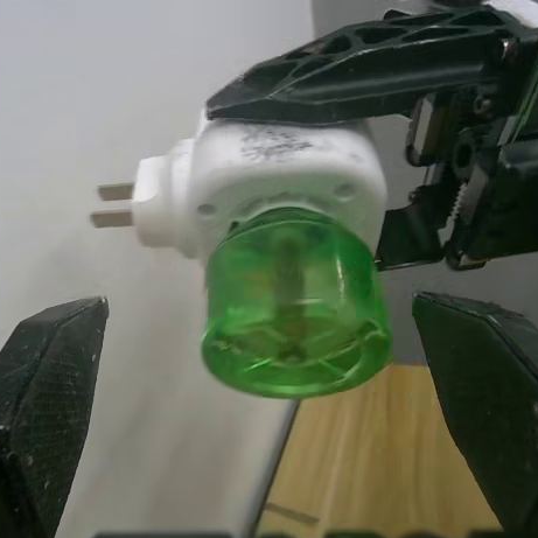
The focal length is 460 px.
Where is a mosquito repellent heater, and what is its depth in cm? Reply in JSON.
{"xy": [260, 175], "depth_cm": 10.2}
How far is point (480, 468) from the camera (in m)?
0.077
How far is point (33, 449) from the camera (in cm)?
6.5
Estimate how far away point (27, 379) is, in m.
0.066
